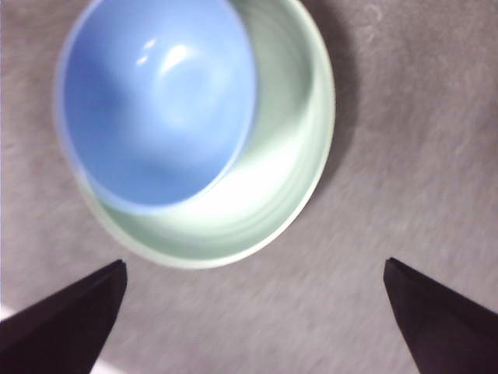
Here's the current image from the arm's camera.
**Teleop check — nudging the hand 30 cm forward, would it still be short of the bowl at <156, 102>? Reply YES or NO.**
NO

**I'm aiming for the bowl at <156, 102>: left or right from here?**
Left

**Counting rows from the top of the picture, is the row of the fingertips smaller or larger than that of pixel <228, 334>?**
Smaller

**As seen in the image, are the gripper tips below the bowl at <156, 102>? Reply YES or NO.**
YES

